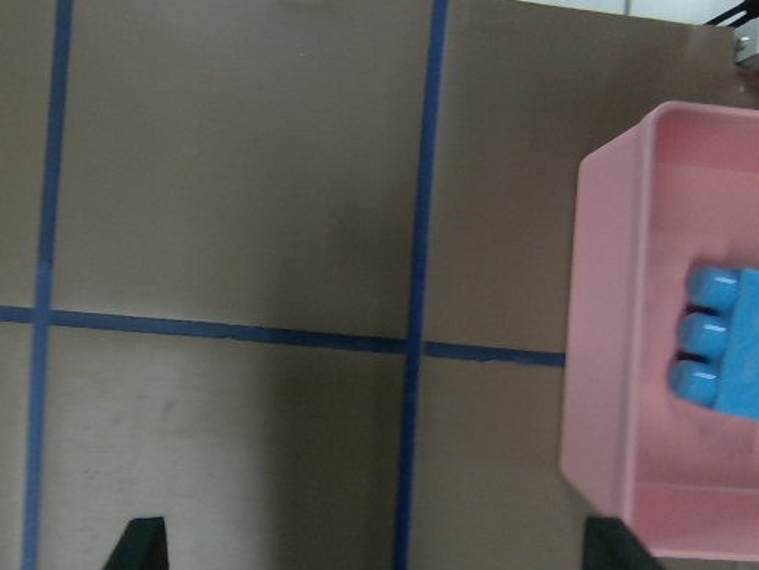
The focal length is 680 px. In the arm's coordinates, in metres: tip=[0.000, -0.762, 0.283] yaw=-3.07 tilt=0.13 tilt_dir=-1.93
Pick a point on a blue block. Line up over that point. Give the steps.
Blue block: at (739, 328)
Where the gripper would land: (326, 372)
Gap right in the picture ≈ 0.260 m
Gap up in the picture ≈ 0.025 m
Picture right, in the arm's axes = (cos(yaw), sin(yaw)) = (cos(-3.07), sin(-3.07)) = (-0.997, -0.072)
Picture up, in the arm's axes = (-sin(yaw), cos(yaw)) = (0.072, -0.997)
Move = gap right * picture right + gap up * picture up = 0.260 * (-0.997, -0.072) + 0.025 * (0.072, -0.997) = (-0.257, -0.044) m
Target = tip + move = (0.000, -0.762) + (-0.257, -0.044) = (-0.257, -0.806) m
Distance to move = sqrt((-0.257)^2 + (-0.044)^2) = 0.261 m
Lined up before the move (within 0.02 m)? 0.261 >= 0.02, so no
